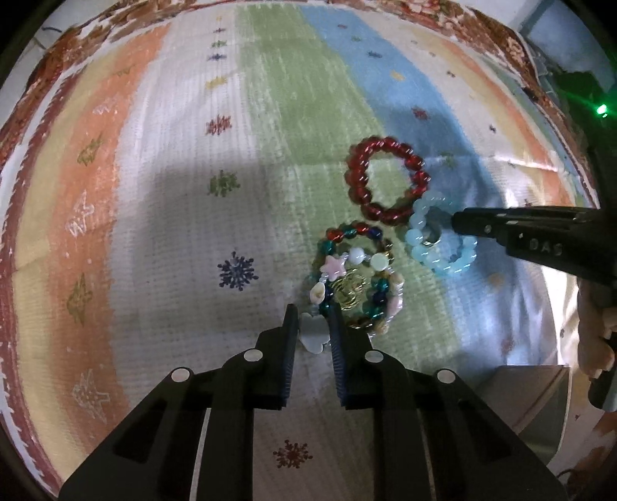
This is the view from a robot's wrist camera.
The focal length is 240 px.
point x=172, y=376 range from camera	0.063 m.
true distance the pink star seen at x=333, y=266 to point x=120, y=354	0.145 m.
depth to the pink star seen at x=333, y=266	0.133 m.
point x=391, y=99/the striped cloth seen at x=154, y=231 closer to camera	The striped cloth seen at x=154, y=231.
